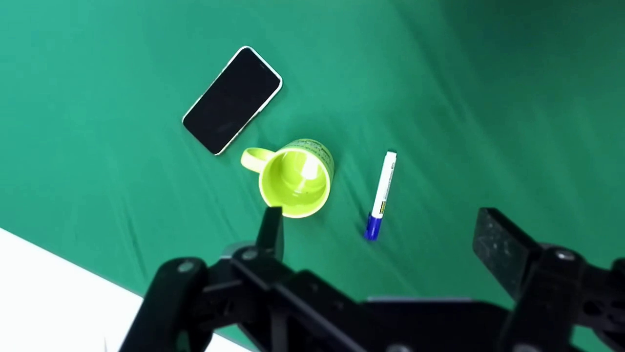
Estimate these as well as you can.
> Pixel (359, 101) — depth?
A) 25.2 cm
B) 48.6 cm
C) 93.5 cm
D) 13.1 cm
B
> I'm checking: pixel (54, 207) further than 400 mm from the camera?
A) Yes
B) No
A
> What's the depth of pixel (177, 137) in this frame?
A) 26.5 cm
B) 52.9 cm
B
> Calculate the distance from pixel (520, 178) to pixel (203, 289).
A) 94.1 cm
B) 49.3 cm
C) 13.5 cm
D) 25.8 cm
B
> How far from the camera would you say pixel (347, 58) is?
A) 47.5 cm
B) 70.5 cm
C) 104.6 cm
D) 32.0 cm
A
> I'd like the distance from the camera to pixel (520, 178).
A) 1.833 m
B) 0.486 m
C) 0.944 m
B
